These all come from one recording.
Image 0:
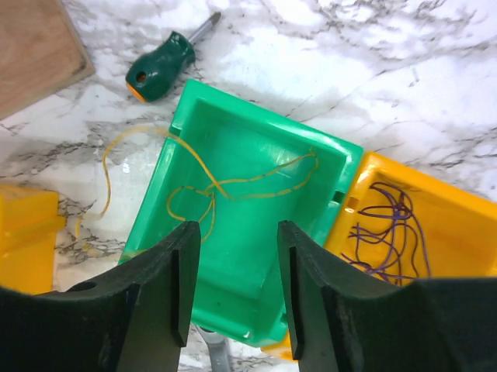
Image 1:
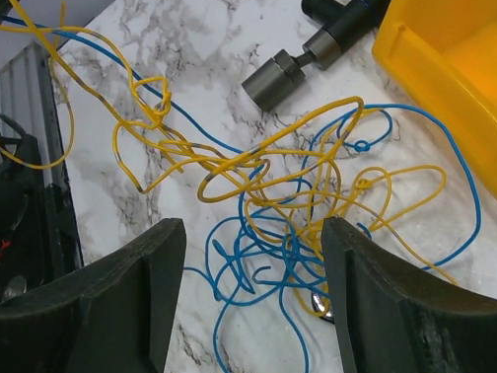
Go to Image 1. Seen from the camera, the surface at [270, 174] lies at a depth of 270 mm.
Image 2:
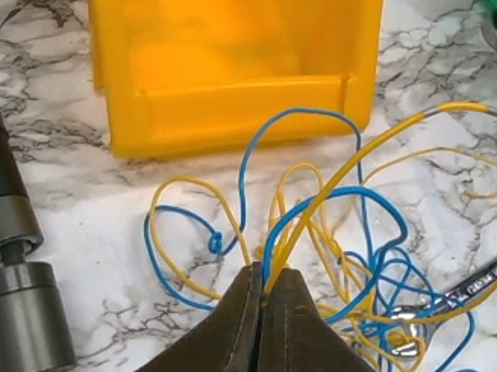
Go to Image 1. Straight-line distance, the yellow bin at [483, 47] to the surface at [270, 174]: 156 mm.
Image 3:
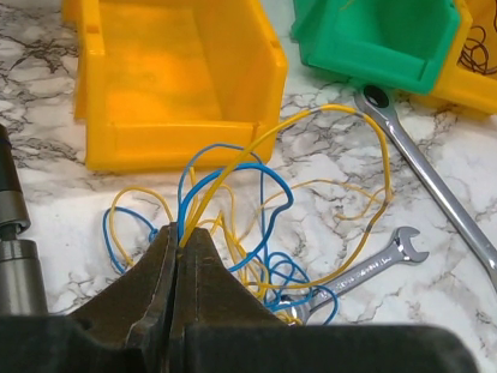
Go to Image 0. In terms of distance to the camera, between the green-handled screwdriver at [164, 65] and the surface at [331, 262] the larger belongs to the green-handled screwdriver at [164, 65].
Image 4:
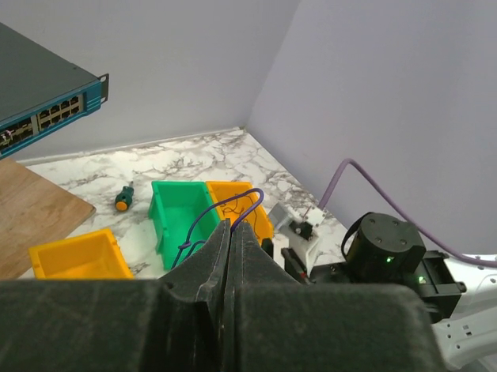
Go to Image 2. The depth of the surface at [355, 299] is 268 mm.
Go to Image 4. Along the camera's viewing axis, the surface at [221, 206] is 765 mm out.
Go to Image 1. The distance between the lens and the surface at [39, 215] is 370 mm.
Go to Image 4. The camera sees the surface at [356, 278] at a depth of 355 mm.
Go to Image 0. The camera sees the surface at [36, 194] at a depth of 248 mm.
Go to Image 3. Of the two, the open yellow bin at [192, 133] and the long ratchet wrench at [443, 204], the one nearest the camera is the open yellow bin.
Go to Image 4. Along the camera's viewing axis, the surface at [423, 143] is 740 mm out.
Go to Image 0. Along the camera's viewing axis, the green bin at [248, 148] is 266 mm out.
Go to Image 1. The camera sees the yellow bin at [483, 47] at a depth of 227 mm.
